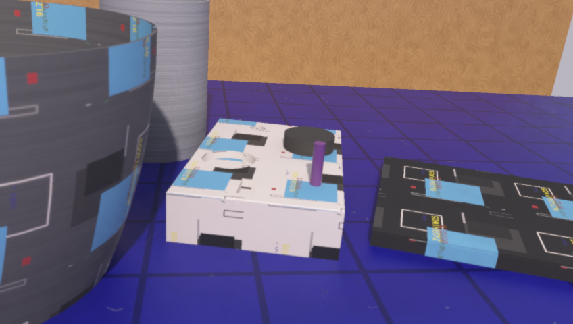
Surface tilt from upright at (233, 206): 0°
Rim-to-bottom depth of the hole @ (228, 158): 0.6 centimetres
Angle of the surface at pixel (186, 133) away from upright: 0°
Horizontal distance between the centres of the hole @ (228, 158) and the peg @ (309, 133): 5.9 centimetres
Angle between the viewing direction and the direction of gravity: 69°
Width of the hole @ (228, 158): 3.3 centimetres
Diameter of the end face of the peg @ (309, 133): 3.4 centimetres
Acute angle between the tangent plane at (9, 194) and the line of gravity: 9°
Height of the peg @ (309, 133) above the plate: 1.0 centimetres
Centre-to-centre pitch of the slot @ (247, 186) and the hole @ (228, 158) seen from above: 4.2 centimetres
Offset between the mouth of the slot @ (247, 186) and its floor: 0.5 centimetres
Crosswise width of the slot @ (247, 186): 0.9 centimetres
